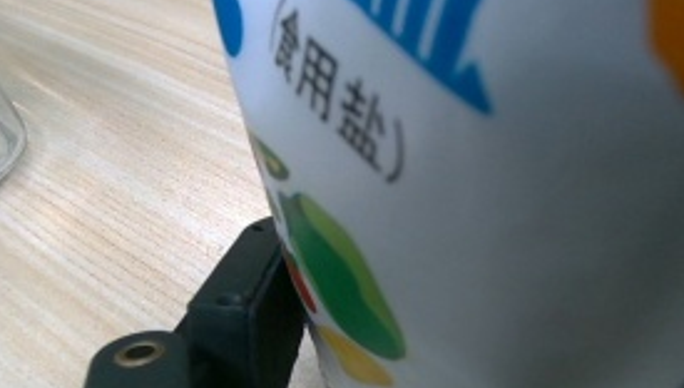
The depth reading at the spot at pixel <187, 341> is 0.072 m.
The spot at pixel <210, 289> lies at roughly 0.076 m from the camera.
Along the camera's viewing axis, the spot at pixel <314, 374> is 0.120 m out.
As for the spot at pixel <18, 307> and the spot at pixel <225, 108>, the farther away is the spot at pixel <225, 108>.
